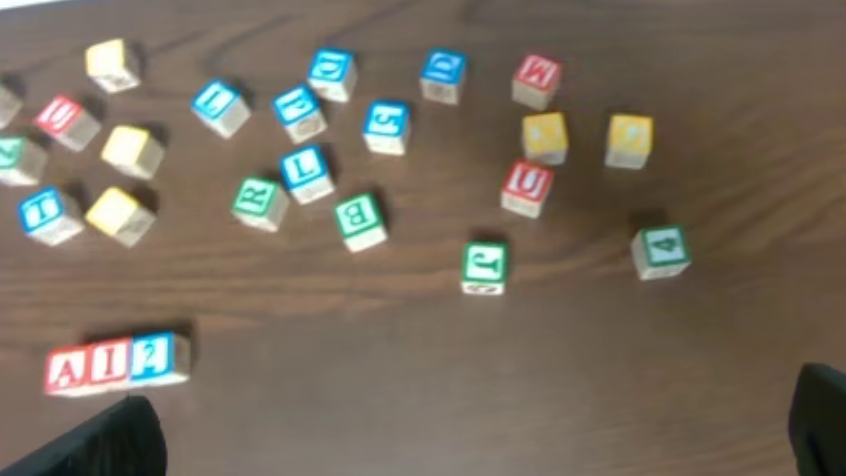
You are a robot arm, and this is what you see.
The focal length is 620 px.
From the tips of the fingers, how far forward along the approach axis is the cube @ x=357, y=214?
about 0.347 m
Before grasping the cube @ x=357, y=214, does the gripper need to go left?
yep
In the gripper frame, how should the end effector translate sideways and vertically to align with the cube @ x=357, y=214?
0.078 m to the left, then 0.122 m down
